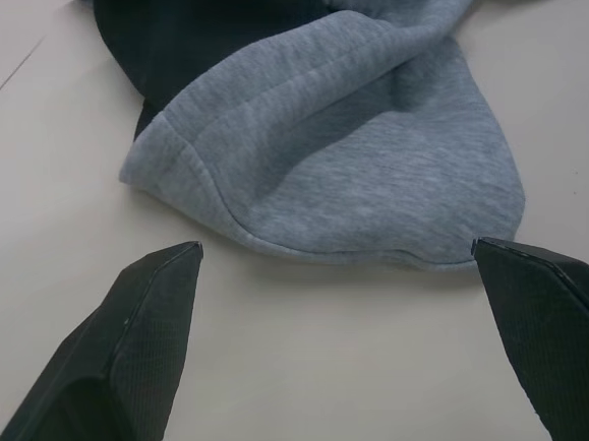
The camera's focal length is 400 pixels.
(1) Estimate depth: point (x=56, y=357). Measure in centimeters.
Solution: 6.0 centimeters
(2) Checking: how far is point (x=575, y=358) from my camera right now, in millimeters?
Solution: 66 millimeters
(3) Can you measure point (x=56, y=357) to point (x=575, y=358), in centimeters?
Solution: 8.4 centimeters
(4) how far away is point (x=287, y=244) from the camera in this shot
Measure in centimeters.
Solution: 15.3 centimeters
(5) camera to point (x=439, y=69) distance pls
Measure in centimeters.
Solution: 20.0 centimeters
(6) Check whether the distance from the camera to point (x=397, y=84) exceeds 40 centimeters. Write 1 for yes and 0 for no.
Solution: 0
